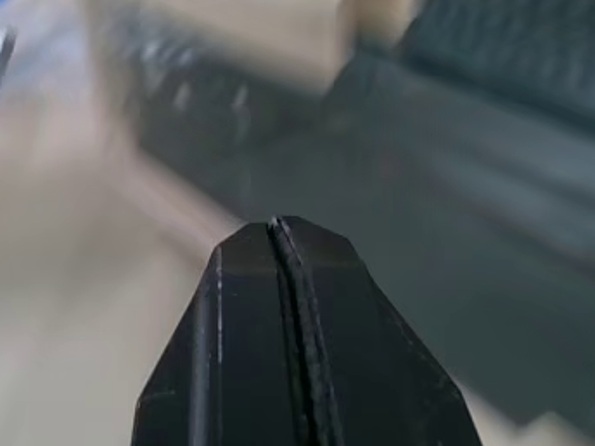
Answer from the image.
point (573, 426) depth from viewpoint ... 19.3 cm
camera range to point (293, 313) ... 7.2 cm
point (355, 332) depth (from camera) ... 6.8 cm
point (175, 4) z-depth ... 19.6 cm
